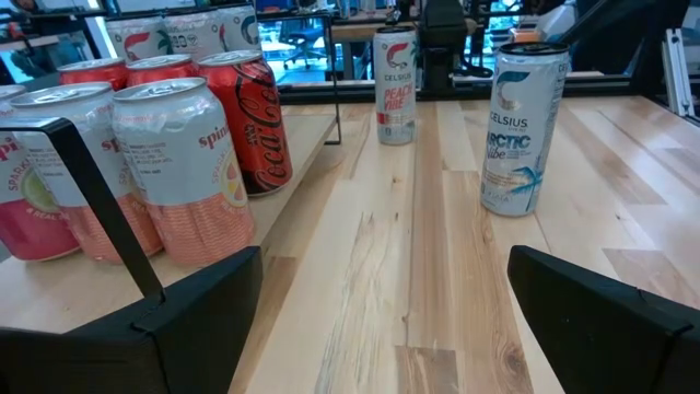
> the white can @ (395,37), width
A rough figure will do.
5 centimeters.
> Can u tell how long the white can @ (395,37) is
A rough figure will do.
16 centimeters.
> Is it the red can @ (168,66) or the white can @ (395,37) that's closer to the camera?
The red can.
